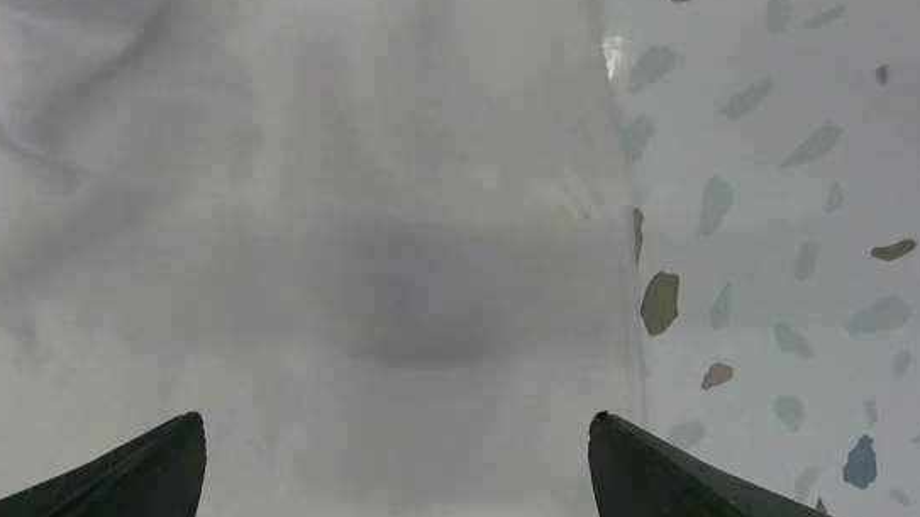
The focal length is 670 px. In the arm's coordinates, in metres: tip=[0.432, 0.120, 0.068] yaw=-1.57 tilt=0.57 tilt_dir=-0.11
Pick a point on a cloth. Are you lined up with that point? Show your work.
Cloth: at (288, 187)
Spot straight below the gripper: (383, 347)
Offset right in the image ~ -0.026 m
Offset up in the image ~ 0.048 m
Image right, in the arm's axes = (cos(yaw), sin(yaw)) = (cos(-1.57), sin(-1.57)) = (0.001, -1.000)
Image up, in the arm's axes = (-sin(yaw), cos(yaw)) = (1.000, 0.001)
Move = offset right * image right + offset up * image up = -0.026 * (0.001, -1.000) + 0.048 * (1.000, 0.001) = (0.048, 0.026) m
New position = tip + move = (0.432, 0.120) + (0.048, 0.026) = (0.480, 0.146) m
Length of the move = sqrt(0.048**2 + 0.026**2) = 0.055 m
Lined up (within 0.02 m)? 0.055 >= 0.02, so no
